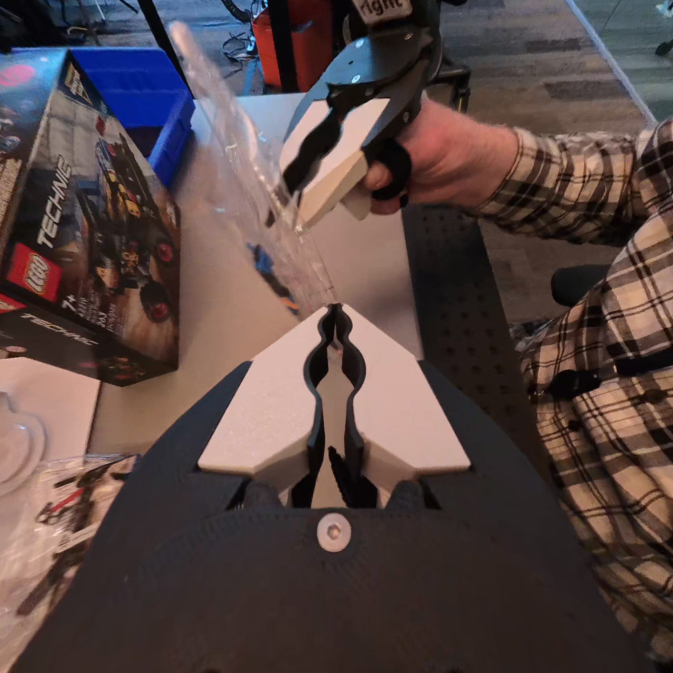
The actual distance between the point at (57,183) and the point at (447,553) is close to 33cm.
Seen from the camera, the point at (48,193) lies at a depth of 21cm.
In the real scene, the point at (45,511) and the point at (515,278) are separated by 144cm, point to point.
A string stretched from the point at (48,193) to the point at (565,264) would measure 157cm.
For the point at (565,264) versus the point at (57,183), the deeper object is the point at (565,264).
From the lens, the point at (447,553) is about 5cm away.
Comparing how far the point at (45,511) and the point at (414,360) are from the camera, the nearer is the point at (414,360).
